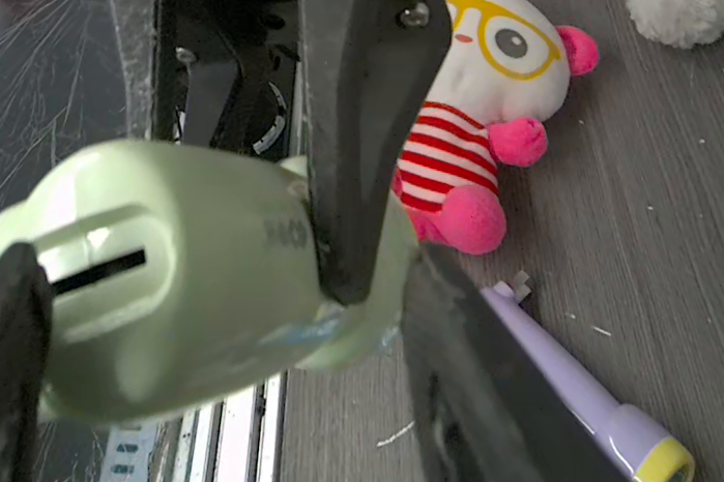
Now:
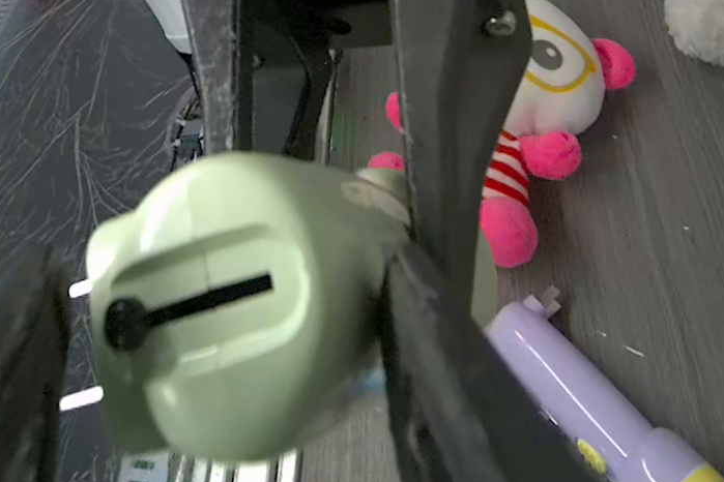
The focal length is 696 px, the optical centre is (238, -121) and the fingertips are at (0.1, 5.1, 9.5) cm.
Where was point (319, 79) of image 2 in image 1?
[253, 73]
